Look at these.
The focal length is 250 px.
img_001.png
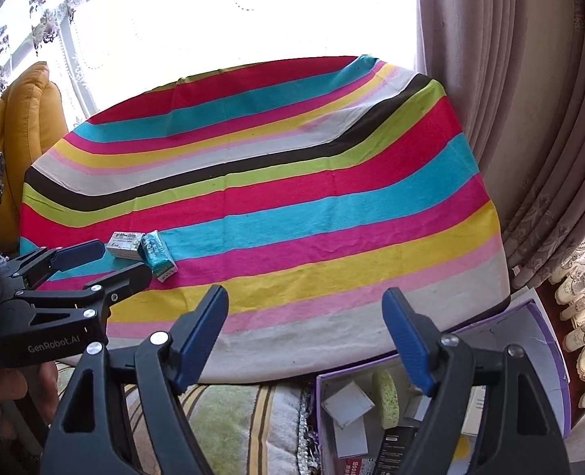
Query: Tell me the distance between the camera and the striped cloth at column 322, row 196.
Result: ~14.4 inches
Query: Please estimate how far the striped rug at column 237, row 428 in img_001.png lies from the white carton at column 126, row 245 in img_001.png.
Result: ~11.4 inches
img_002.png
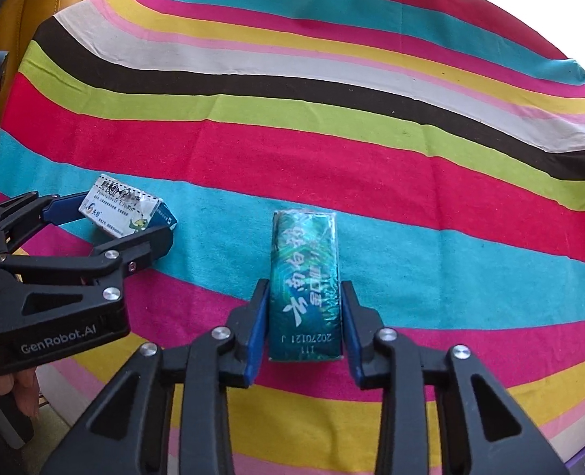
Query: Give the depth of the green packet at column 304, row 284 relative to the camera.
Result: ~4.1 inches
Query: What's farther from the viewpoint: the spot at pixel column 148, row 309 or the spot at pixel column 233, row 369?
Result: The spot at pixel column 148, row 309
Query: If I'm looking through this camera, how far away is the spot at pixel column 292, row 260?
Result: ~4.2 inches
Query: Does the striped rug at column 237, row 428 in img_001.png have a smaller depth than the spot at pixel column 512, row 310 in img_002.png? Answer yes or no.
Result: No
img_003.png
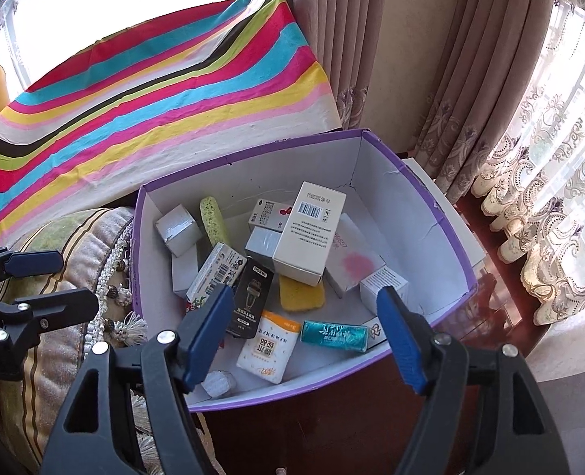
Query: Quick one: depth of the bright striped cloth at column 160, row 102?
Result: ~14.2 inches
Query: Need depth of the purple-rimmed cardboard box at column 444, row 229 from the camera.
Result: ~9.0 inches
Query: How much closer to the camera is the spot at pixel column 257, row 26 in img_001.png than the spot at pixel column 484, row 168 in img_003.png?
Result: 12.1 inches
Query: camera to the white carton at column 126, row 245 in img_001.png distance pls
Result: ~12.2 inches
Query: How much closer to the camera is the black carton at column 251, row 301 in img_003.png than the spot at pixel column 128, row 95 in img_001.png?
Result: 10.0 inches
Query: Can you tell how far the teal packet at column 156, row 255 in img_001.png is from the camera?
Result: ~11.5 inches
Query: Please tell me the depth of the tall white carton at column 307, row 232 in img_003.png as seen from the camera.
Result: ~9.7 inches
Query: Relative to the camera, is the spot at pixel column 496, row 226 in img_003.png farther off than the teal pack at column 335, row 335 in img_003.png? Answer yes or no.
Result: Yes
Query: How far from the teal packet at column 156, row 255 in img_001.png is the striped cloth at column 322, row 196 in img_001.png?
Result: ~9.8 inches
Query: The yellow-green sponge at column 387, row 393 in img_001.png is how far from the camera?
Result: ~8.4 inches
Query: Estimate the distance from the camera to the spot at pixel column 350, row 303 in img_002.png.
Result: ~3.9 inches
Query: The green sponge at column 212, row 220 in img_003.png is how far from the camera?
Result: ~10.6 inches
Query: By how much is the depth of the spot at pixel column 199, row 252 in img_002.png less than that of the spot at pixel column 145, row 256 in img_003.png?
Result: 3.5 inches
